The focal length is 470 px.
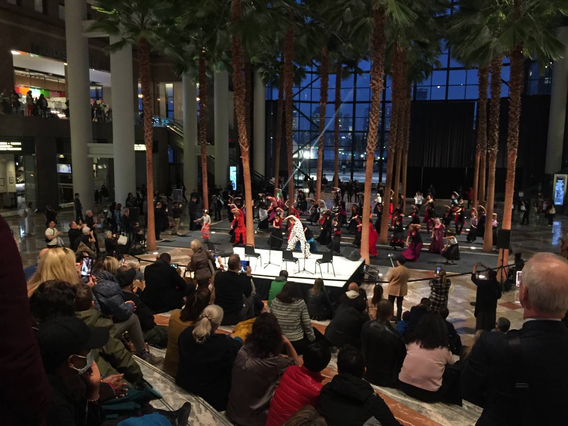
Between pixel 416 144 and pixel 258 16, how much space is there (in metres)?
25.3

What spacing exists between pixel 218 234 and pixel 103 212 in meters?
5.21

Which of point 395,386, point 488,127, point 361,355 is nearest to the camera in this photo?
point 361,355

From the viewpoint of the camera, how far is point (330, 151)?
42.6 m

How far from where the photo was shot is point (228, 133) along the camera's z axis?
1294 inches

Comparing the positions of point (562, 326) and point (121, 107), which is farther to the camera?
point (121, 107)

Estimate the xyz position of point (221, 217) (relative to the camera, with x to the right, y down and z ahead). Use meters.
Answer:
(-3.28, 0.26, 24.48)

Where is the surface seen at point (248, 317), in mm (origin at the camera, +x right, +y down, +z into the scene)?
(-606, 1788, 7988)

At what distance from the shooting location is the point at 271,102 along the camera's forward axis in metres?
40.5

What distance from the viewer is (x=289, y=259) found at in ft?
39.9

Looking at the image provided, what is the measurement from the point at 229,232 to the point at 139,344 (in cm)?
1253

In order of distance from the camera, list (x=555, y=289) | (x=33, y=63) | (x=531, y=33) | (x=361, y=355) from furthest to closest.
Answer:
(x=33, y=63), (x=531, y=33), (x=361, y=355), (x=555, y=289)

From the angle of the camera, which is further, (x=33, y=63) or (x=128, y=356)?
(x=33, y=63)

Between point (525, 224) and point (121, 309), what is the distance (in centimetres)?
2325

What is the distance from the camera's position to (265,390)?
4.32 m

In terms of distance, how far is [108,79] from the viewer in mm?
33312

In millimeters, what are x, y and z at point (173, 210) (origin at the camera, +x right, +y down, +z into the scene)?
(-4664, -121, 19719)

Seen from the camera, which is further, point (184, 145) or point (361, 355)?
point (184, 145)

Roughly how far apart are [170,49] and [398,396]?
45.8 feet

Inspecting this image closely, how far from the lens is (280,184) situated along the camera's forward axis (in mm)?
37812

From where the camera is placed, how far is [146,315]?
20.8 feet

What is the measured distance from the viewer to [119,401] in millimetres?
3588

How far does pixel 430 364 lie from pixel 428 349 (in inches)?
6.7
